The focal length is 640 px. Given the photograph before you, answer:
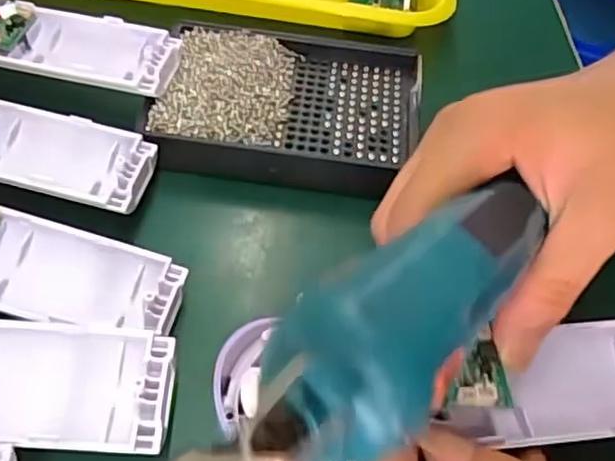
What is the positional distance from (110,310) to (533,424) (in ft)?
0.543

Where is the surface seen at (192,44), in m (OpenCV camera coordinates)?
(-0.062, -0.101, 0.336)

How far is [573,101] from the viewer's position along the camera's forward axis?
23.9 cm

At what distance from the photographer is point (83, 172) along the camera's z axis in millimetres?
293

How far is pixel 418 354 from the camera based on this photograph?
0.134 meters

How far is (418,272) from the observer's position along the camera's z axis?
0.457ft

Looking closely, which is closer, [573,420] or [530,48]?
[573,420]

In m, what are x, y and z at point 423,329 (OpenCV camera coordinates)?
(0.024, 0.020, 0.137)

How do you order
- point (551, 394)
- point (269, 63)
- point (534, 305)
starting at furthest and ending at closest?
1. point (269, 63)
2. point (551, 394)
3. point (534, 305)

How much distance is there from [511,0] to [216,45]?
57.1 cm

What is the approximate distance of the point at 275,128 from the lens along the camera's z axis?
1.045 feet

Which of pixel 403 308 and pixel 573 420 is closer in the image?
pixel 403 308

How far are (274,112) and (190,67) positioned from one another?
5.0 centimetres

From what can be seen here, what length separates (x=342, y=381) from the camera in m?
0.119

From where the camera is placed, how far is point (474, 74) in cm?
85.5

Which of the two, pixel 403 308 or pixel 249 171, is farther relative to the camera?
pixel 249 171

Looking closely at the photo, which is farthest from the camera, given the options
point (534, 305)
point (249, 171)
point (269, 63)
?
point (269, 63)

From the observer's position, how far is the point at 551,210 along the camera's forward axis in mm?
228

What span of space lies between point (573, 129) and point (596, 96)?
23mm

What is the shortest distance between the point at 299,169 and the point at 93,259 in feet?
0.335

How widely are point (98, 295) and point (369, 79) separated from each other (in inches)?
7.21

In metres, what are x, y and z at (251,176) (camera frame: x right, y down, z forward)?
(-0.028, -0.027, 0.311)

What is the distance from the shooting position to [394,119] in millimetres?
330
